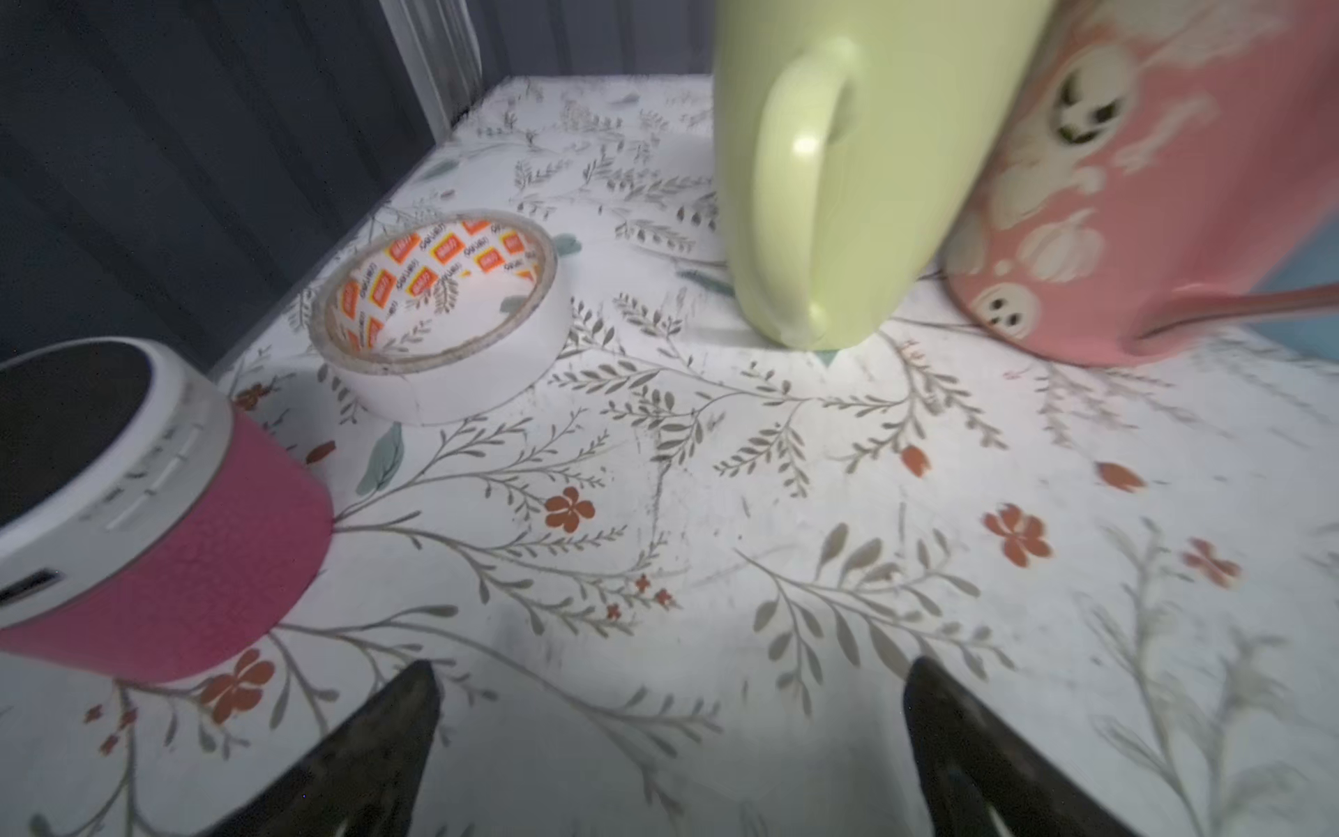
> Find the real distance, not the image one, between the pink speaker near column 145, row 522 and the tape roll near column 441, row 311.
4.9 inches.
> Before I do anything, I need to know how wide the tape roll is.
3.2 inches.
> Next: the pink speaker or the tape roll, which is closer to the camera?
The pink speaker.
